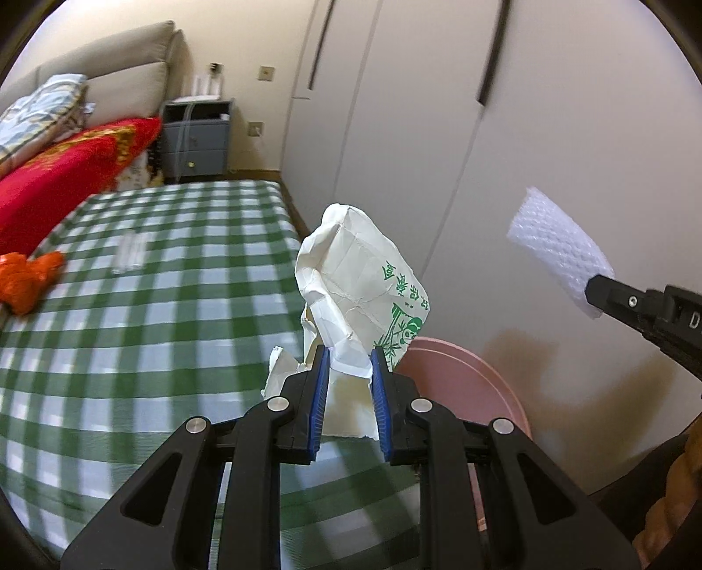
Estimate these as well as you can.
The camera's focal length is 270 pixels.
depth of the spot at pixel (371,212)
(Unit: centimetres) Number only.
58.9
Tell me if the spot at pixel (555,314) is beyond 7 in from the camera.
yes
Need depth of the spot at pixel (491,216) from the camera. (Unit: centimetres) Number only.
31.1
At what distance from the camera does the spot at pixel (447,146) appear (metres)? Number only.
0.358
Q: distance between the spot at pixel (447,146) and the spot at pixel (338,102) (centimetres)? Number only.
52.3
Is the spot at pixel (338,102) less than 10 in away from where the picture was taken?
no
